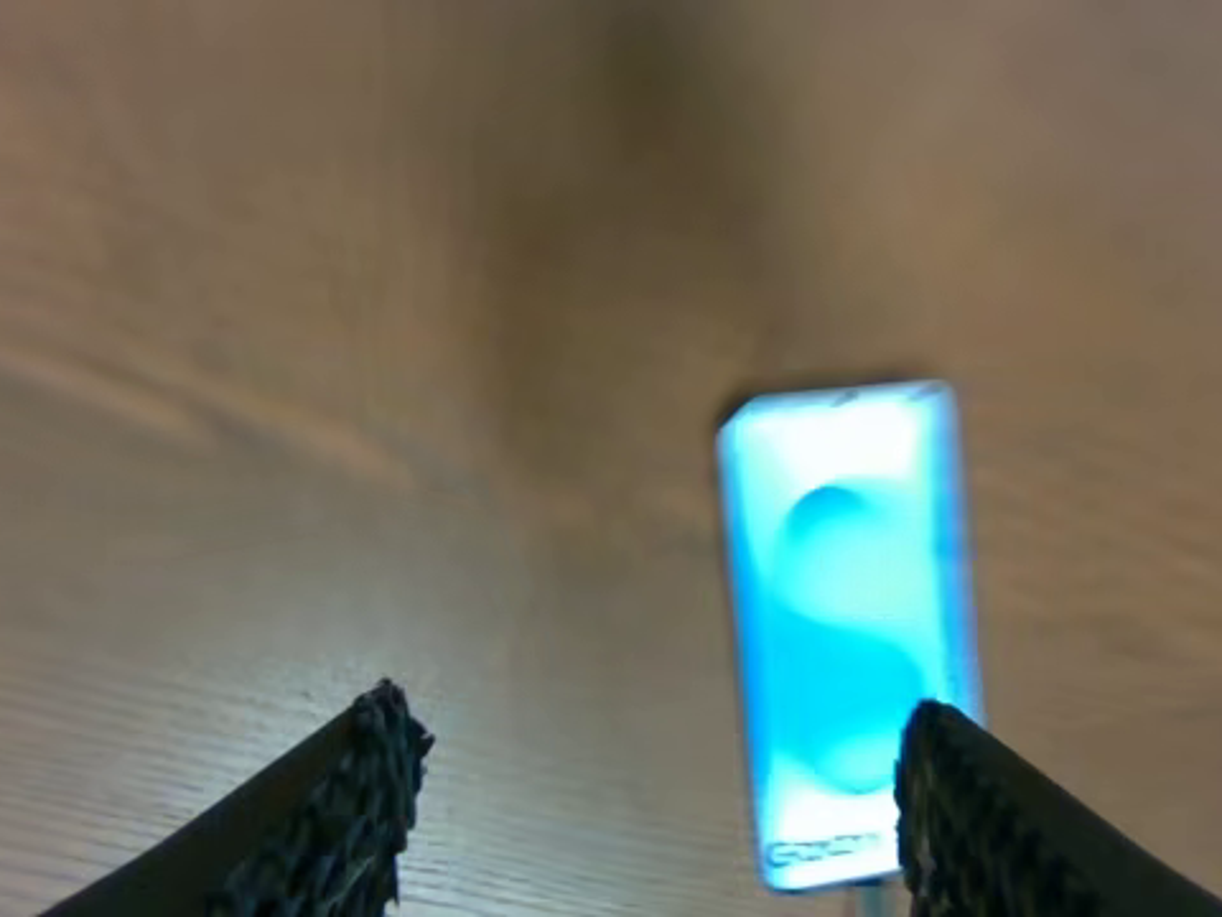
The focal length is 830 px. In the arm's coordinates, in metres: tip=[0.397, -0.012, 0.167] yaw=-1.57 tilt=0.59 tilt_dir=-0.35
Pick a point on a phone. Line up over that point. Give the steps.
Phone: at (841, 485)
Where the gripper would land: (529, 614)
Gap right in the image ≈ 0.100 m
Gap up in the image ≈ 0.043 m
Image right, in the arm's axes = (cos(yaw), sin(yaw)) = (cos(-1.57), sin(-1.57)) = (0.001, -1.000)
Image up, in the arm's axes = (-sin(yaw), cos(yaw)) = (1.000, 0.001)
Move = gap right * image right + gap up * image up = 0.100 * (0.001, -1.000) + 0.043 * (1.000, 0.001) = (0.043, -0.100) m
Target = tip + move = (0.397, -0.012) + (0.043, -0.100) = (0.440, -0.112) m
Distance to move = sqrt(0.043^2 + (-0.100)^2) = 0.109 m
Lined up before the move (within 0.02 m)? 0.109 >= 0.02, so no
